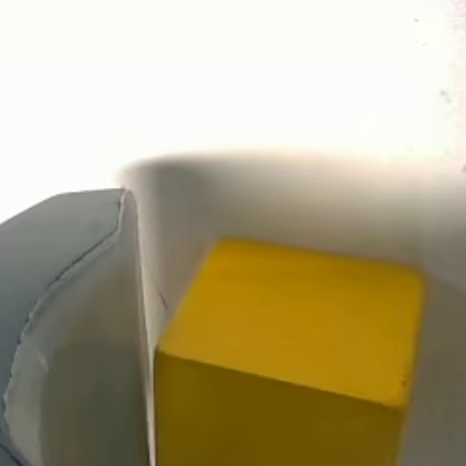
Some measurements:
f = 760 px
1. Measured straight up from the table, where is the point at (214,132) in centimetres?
0.0
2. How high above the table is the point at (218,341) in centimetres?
3.5
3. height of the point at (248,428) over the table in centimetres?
4.2
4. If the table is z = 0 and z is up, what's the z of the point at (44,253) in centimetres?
5.6
